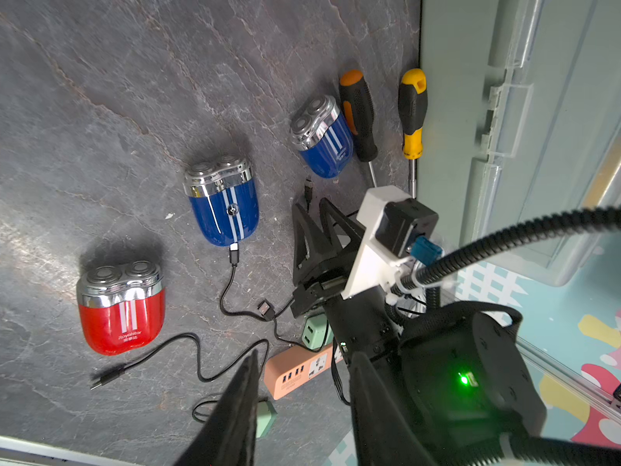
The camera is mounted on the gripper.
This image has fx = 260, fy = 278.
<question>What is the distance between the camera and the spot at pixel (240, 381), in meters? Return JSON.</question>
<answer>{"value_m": 0.080}</answer>
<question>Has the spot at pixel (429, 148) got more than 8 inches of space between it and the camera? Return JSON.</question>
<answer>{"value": true}</answer>
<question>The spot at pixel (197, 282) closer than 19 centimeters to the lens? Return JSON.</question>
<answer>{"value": false}</answer>
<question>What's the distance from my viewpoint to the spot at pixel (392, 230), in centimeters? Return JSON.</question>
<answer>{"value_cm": 18.1}</answer>
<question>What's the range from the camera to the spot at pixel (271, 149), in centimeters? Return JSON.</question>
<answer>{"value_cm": 25.0}</answer>
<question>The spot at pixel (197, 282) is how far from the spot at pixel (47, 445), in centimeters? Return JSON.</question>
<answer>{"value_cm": 18.2}</answer>
